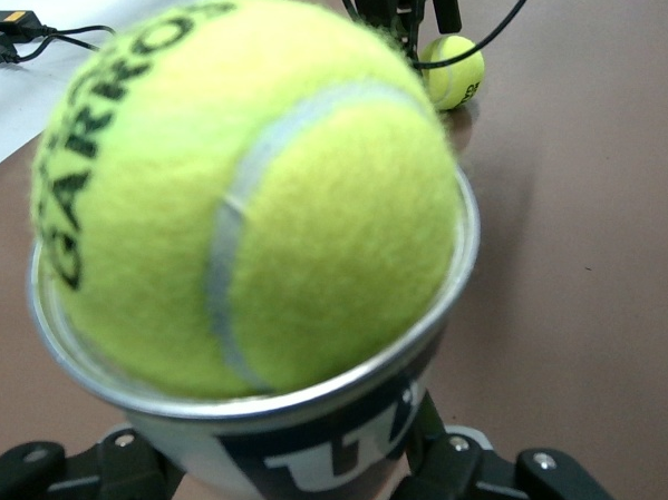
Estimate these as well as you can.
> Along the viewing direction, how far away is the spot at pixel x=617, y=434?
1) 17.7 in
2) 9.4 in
2
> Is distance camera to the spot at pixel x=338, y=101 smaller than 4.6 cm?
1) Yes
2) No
2
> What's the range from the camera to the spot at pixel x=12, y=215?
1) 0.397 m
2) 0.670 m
1
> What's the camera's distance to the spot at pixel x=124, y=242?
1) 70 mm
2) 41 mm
1
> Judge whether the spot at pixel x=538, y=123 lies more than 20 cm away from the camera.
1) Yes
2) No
1
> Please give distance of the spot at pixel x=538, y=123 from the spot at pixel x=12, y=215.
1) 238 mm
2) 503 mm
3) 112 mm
2
